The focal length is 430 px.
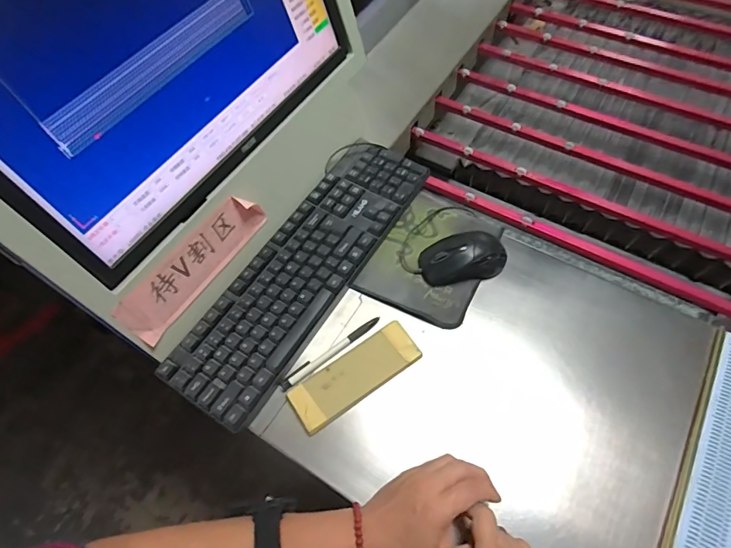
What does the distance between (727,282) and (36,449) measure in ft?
6.352

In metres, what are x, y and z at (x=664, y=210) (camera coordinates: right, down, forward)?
(0.622, -0.131, 0.927)

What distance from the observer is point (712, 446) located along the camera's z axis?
447 millimetres

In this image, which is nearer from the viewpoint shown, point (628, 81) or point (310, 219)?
point (310, 219)

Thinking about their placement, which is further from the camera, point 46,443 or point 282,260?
point 46,443

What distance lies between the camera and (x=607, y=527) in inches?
16.42

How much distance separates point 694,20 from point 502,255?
1.301 m

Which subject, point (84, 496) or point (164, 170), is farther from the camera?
point (84, 496)

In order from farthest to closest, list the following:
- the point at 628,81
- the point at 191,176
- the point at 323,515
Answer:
the point at 628,81 → the point at 191,176 → the point at 323,515

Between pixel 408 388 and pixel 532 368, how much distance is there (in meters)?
0.144

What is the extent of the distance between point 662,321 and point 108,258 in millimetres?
614

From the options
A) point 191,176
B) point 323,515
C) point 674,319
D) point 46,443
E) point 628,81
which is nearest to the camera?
point 323,515

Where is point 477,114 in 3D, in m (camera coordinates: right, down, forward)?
(0.216, -0.311, 0.850)

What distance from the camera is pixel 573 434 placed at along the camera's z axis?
45.9 cm

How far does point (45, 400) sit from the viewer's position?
1421 mm

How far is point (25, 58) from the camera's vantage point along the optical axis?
1.051ft

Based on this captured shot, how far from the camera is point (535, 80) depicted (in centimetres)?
117.9

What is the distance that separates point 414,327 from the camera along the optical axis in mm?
520

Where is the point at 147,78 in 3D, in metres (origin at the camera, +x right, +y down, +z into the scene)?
(-0.208, -0.186, 0.400)

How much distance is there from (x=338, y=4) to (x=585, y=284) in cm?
48.5

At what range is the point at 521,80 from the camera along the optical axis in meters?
1.202

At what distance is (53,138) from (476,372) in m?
0.476

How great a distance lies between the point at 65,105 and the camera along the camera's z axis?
0.352 m
